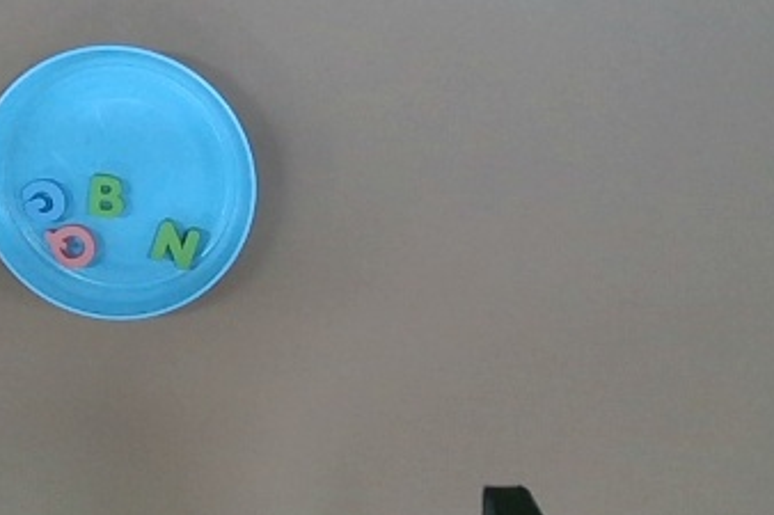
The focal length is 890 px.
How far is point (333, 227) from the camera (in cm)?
65.1
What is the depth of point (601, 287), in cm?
65.6
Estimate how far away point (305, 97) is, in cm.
63.0
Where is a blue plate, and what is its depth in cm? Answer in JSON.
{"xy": [115, 161], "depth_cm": 63.8}
